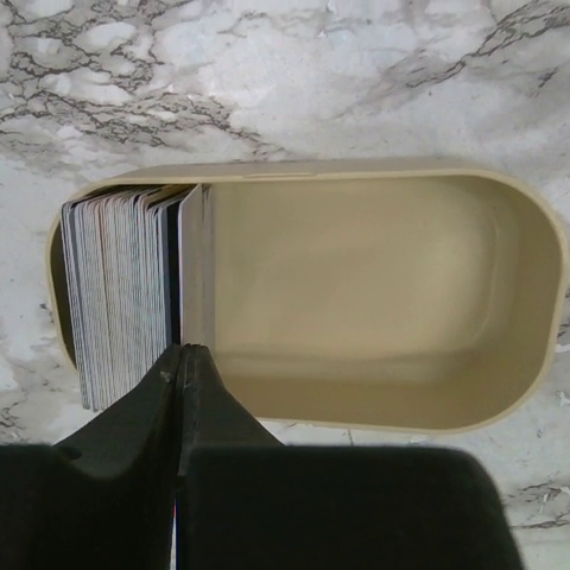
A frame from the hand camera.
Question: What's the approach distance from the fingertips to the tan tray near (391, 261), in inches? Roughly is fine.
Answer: It's 3 inches.

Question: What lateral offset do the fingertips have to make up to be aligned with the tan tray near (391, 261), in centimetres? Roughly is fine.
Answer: Maybe 9 centimetres to the right.

